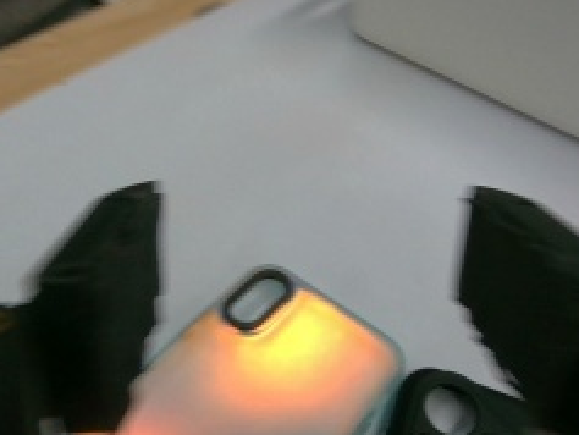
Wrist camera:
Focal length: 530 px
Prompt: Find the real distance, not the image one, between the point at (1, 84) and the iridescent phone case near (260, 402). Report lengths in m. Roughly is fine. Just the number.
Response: 0.28

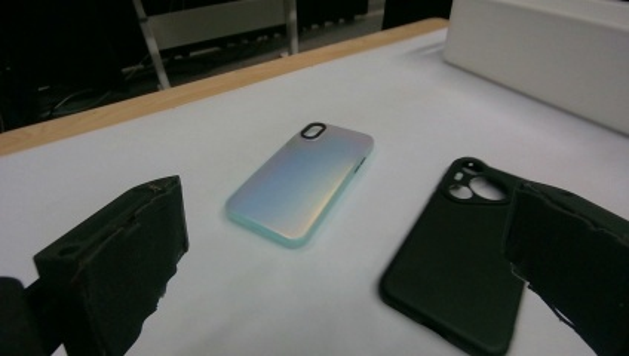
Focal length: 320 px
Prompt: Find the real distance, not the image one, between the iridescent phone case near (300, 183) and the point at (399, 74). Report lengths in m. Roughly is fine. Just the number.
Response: 0.26

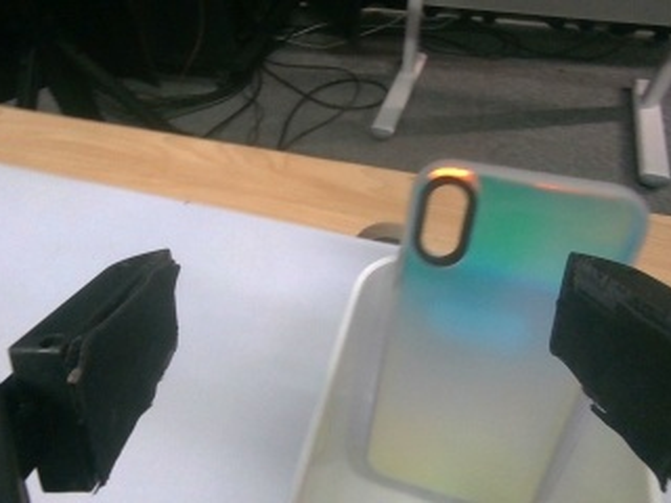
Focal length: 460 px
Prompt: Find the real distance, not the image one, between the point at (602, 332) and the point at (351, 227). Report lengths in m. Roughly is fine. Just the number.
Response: 0.27

